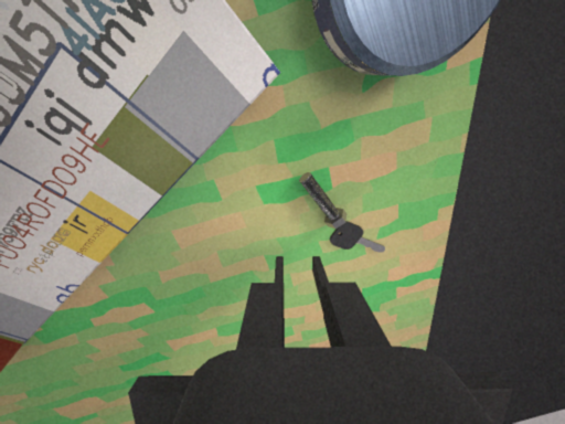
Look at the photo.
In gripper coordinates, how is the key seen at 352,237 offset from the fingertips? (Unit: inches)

2.0 inches right, 0.0 inches up and 1.8 inches forward.

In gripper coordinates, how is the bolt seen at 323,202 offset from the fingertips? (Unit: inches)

0.8 inches right, 1.4 inches up and 0.9 inches forward.

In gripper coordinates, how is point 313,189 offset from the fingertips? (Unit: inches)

0.5 inches right, 1.9 inches up and 0.7 inches forward.

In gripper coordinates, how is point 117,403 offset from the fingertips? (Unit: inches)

8.4 inches left, 9.0 inches down and 3.1 inches forward.

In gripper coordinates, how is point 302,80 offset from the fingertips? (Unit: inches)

0.1 inches right, 4.5 inches up and 0.4 inches forward.

